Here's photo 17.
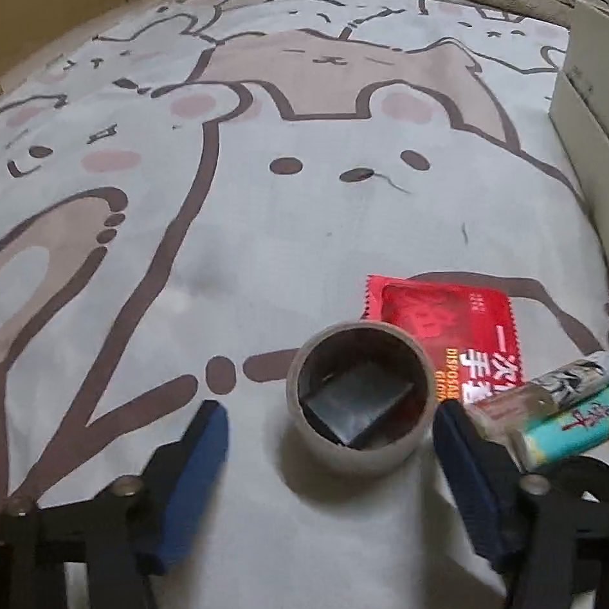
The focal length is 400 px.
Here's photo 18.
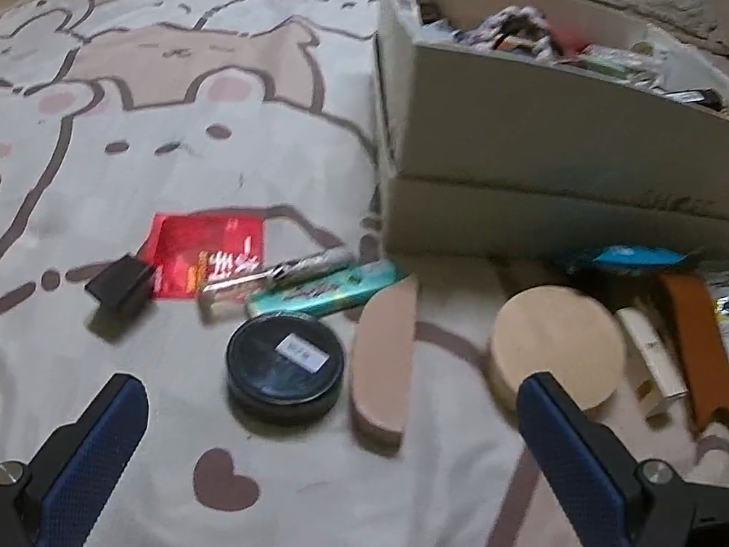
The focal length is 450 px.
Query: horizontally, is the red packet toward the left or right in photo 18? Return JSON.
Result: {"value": "left"}
